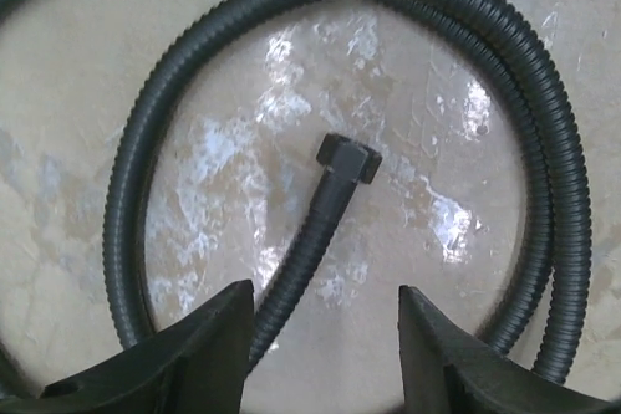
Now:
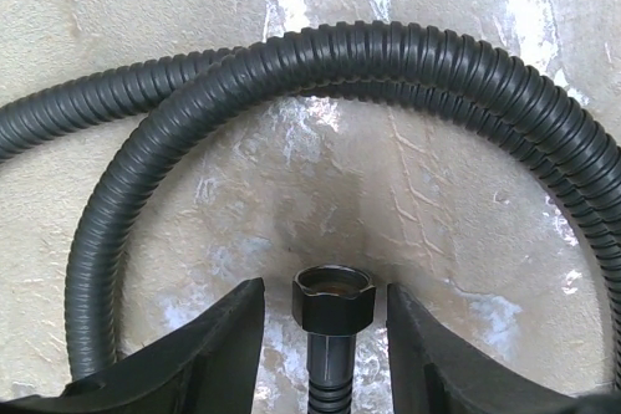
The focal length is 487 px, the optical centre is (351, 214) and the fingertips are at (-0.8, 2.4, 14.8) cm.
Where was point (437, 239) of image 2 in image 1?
[430, 146]
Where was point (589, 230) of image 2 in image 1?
[532, 172]
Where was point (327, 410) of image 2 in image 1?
[315, 240]
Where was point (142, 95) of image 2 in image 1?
out of view
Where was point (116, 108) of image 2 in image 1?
out of view
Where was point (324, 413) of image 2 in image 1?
[311, 241]
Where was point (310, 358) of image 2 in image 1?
[318, 191]
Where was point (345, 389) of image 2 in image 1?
[331, 229]
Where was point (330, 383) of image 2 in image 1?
[325, 216]
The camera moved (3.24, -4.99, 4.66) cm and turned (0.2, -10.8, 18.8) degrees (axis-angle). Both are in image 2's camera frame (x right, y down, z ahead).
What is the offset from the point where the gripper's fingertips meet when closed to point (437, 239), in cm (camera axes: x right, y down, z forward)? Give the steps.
In image 1: (430, 146)
Lens distortion: small
Without the rotation = (430, 146) rotated by (-0.2, 10.8, -18.8) degrees = (499, 106)
Disparity in y = 106 - 239 = -133 px
Pixels from centre = 106 - 214 = -108 px
Depth = (focal length * move down - pixels from centre * move ahead) / disparity = (487 * (-4.99) - (-108) * 4.66) / (-133) = (-2430.13 - (-503.28)) / (-133) = -1926.85 / (-133) = 14.5 cm
Right of the camera = (x - centre x) * depth / focal length = (437 - 351) * 14.5 / 487 = 2.6 cm
Down from the camera = (y - centre y) * depth / focal length = (239 - 214) * 14.5 / 487 = 0.7 cm
From the fingertips = (right, down, depth) - fingertips = (2.6, 0.7, 14.5) - (-0.8, 2.4, 14.8) = (3.4, -1.7, -0.3) cm
Would closing now pinch that exact spot? maybe
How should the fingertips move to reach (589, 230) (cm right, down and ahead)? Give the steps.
In image 1: (532, 172)
Lens distortion: small
Without the rotation = (532, 172) rotated by (-0.2, 10.8, -18.8) degrees = (618, 93)
Disparity in y = 93 - 230 = -137 px
Pixels from centre = 93 - 214 = -121 px
Depth = (focal length * move down - pixels from centre * move ahead) / disparity = (487 * (-4.99) - (-121) * 4.66) / (-137) = (-2430.13 - (-563.86)) / (-137) = -1866.27 / (-137) = 13.6 cm
Right of the camera = (x - centre x) * depth / focal length = (589 - 351) * 13.6 / 487 = 6.6 cm
Down from the camera = (y - centre y) * depth / focal length = (230 - 214) * 13.6 / 487 = 0.4 cm
From the fingertips = (right, down, depth) - fingertips = (6.6, 0.4, 13.6) - (-0.8, 2.4, 14.8) = (7.4, -2.0, -1.2) cm
Would closing now pinch that exact spot? no
